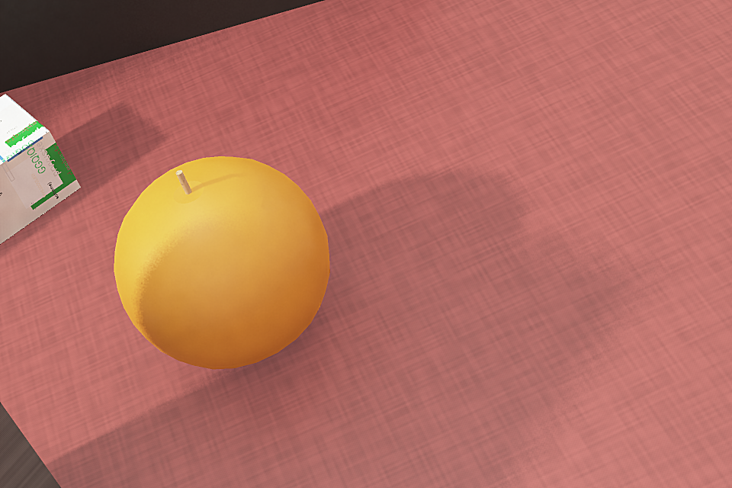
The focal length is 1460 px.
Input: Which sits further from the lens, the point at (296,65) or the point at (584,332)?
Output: point at (296,65)
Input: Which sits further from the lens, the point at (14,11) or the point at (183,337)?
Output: point at (14,11)
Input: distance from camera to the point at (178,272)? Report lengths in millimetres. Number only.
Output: 530
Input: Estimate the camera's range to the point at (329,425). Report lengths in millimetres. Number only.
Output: 548
